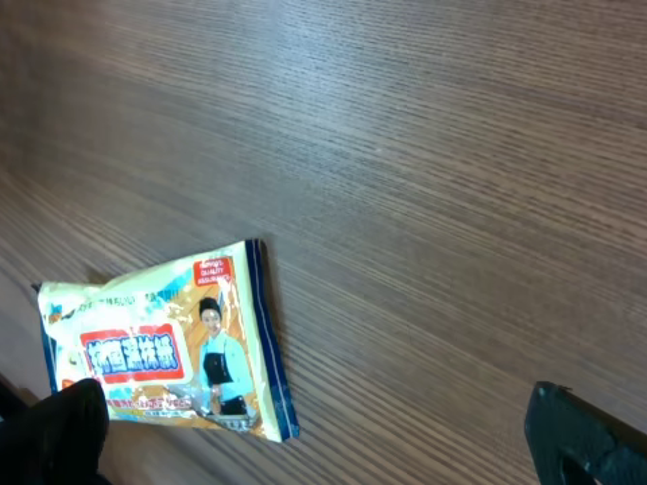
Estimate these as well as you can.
Report the depth value at the surface at (x=210, y=46). Report lengths in cm. A rough figure will do. Spell it out.
thirty centimetres
Tell me if the surface at (x=188, y=332) is beyond 20 centimetres from the camera.
yes
distance from camera to the surface at (x=423, y=349), in cm? A rough figure will do. Spell it out.
twenty-five centimetres
Between the surface at (x=423, y=349) and the surface at (x=210, y=46), how far is it, in cm? A rough figure will do. Spell it out.
twenty-four centimetres
